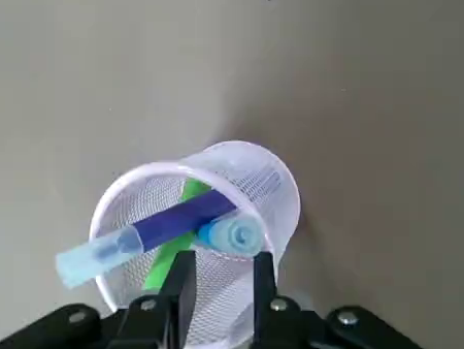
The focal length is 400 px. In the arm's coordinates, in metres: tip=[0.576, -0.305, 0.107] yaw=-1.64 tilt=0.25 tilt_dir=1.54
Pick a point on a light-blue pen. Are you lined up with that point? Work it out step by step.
Light-blue pen: at (235, 235)
Going straight down, the gripper lands at: (243, 247)
Error right in the image ≈ -0.005 m
Error up in the image ≈ 0.003 m
Image right, in the arm's axes = (cos(yaw), sin(yaw)) = (cos(-1.64), sin(-1.64)) = (-0.069, -0.998)
Image up, in the arm's axes = (-sin(yaw), cos(yaw)) = (0.998, -0.069)
Move = error right · image right + error up · image up = -0.005 · (-0.069, -0.998) + 0.003 · (0.998, -0.069) = (0.003, 0.005) m
New position = tip + move = (0.576, -0.305) + (0.003, 0.005) = (0.579, -0.300) m
Length of the move = √(0.003² + 0.005²) = 0.006 m
Lined up (within 0.02 m)? 0.006 < 0.02, so yes
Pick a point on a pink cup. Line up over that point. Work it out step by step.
Pink cup: at (264, 171)
Going straight down, the gripper lands at: (243, 247)
Error right in the image ≈ -0.001 m
Error up in the image ≈ 0.025 m
Image right, in the arm's axes = (cos(yaw), sin(yaw)) = (cos(-1.64), sin(-1.64)) = (-0.069, -0.998)
Image up, in the arm's axes = (-sin(yaw), cos(yaw)) = (0.998, -0.069)
Move = error right · image right + error up · image up = -0.001 · (-0.069, -0.998) + 0.025 · (0.998, -0.069) = (0.025, -0.001) m
New position = tip + move = (0.576, -0.305) + (0.025, -0.001) = (0.601, -0.306) m
Length of the move = √(0.025² + (-0.001)²) = 0.025 m
Lined up to begin with (within 0.02 m)? 0.025 ≥ 0.02, so no
